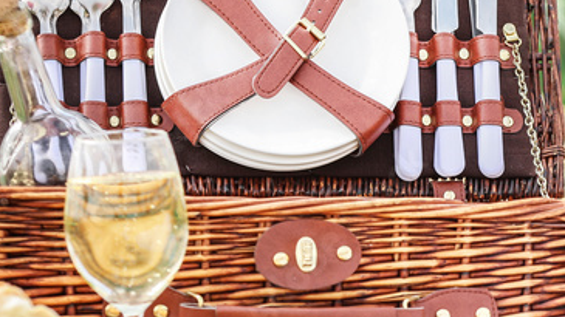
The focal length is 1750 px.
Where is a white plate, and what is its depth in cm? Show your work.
Pixel: (280, 3)
Edge pixels: (154, 68), (407, 34)
Span in the image = √((407 − 154)² + (68 − 34)²) = 255 px
Physical span ≈ 19.2 cm
Distance from the camera = focal length × physical span ÷ span in the image = 1750 × 19.2 ÷ 255 = 131.8 cm
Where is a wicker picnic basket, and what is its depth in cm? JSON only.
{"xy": [253, 226], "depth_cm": 124.9}
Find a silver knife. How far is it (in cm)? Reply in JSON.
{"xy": [445, 23], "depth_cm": 135.3}
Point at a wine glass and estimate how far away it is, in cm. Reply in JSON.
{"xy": [127, 218], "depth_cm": 105.9}
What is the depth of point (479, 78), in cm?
134.7
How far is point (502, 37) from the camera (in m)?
1.371
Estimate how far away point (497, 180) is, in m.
1.350
